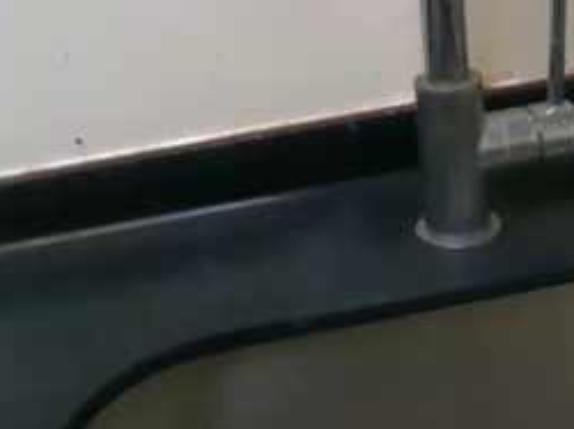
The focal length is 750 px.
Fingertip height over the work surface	17 centimeters
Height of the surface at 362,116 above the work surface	5 centimeters
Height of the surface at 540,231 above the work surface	0 centimeters
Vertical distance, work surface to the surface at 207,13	13 centimeters
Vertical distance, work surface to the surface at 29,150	6 centimeters
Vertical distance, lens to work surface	25 centimeters
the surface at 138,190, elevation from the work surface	2 centimeters
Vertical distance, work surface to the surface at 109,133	6 centimeters
